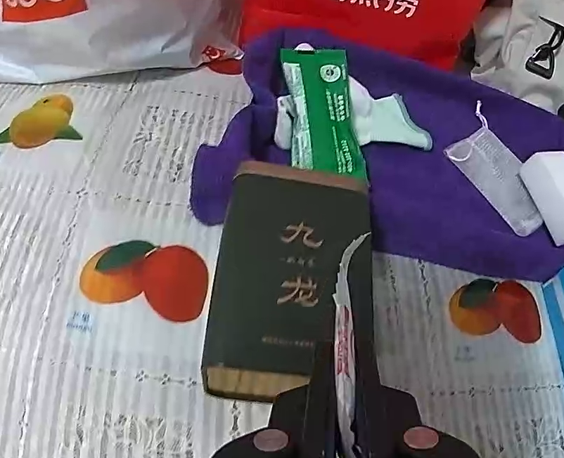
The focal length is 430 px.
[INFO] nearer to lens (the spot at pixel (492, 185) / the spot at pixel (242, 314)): spot at pixel (242, 314)
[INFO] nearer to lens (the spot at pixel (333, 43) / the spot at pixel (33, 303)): spot at pixel (33, 303)
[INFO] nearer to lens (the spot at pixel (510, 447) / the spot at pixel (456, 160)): spot at pixel (510, 447)
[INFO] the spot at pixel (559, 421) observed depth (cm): 23.7
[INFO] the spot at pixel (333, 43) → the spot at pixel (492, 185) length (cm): 20.0
